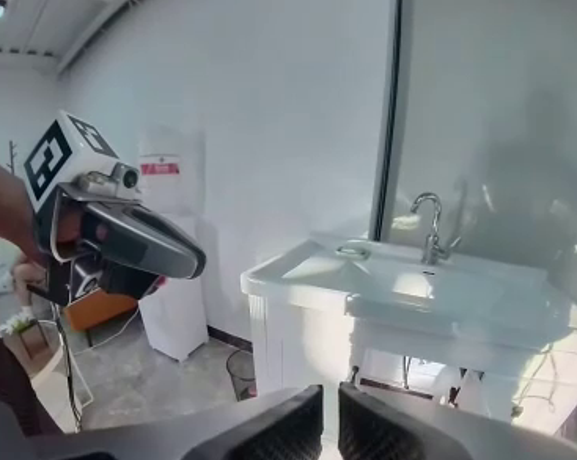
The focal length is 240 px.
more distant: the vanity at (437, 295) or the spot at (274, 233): the spot at (274, 233)
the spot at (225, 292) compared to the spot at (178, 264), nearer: the spot at (178, 264)
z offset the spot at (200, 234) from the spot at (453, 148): 0.6m
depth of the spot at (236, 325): 1.4m
